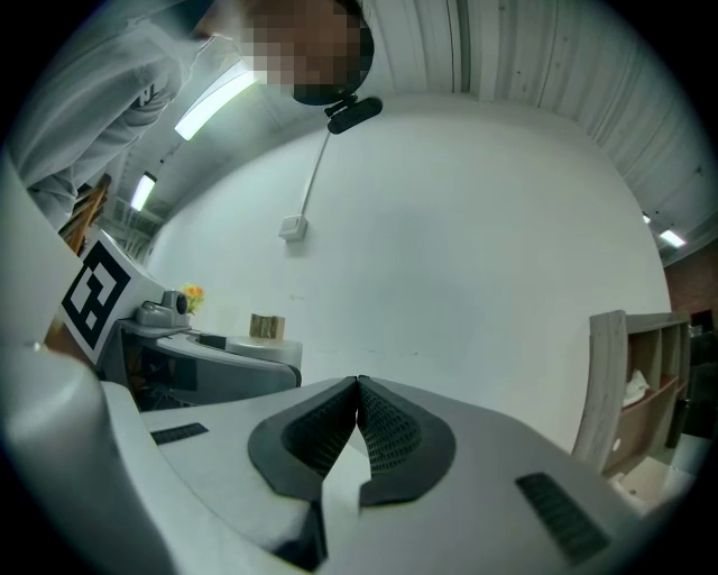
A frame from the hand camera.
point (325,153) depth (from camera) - 71.9 centimetres
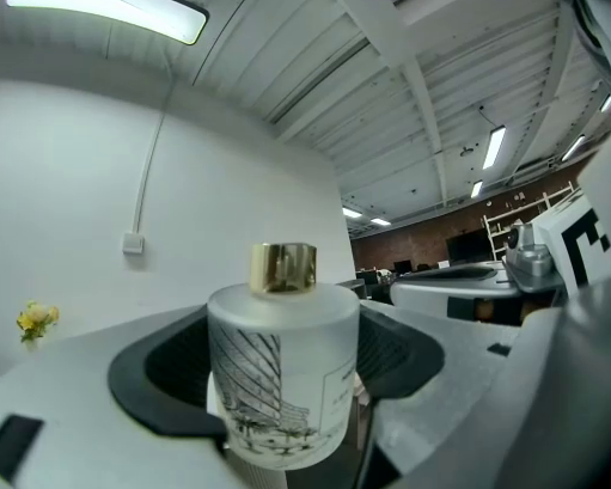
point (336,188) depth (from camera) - 202.2 centimetres
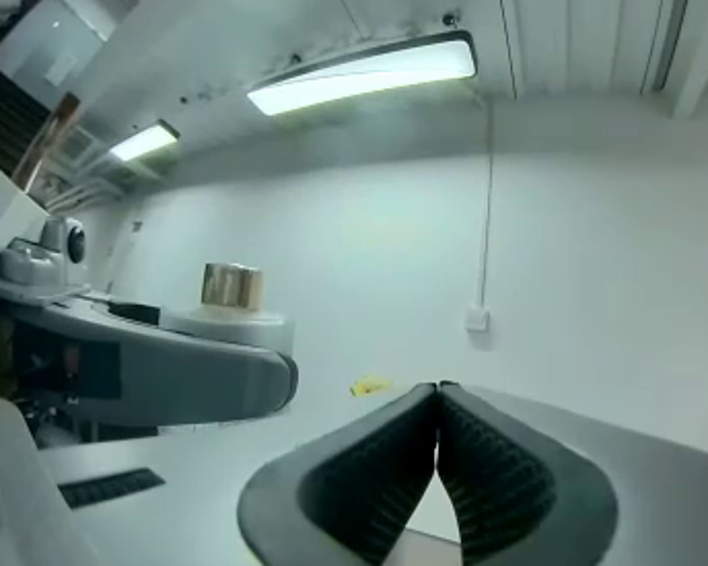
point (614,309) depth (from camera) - 91.5 centimetres
